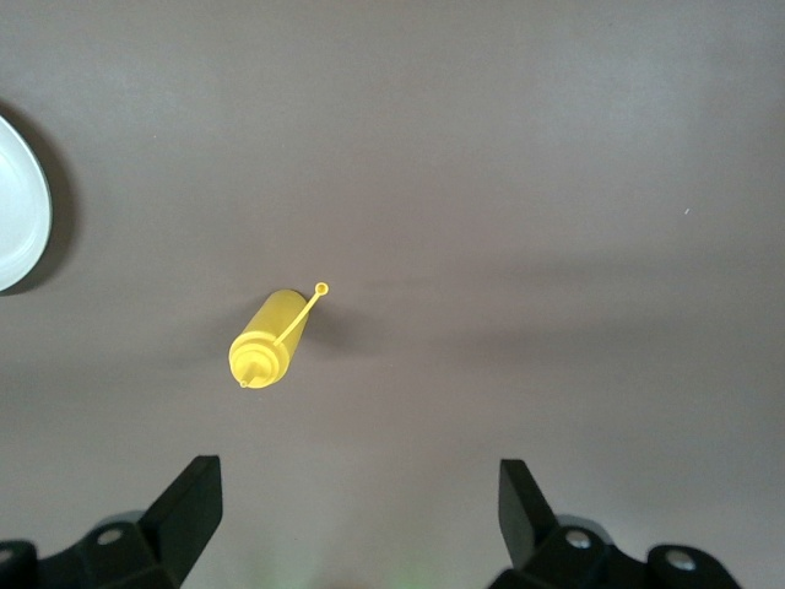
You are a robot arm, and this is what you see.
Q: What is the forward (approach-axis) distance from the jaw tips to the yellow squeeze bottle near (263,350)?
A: Around 0.205 metres
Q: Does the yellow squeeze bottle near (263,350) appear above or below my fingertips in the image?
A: Above
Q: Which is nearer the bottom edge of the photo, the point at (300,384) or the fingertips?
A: The fingertips
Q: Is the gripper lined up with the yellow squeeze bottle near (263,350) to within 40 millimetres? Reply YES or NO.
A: NO
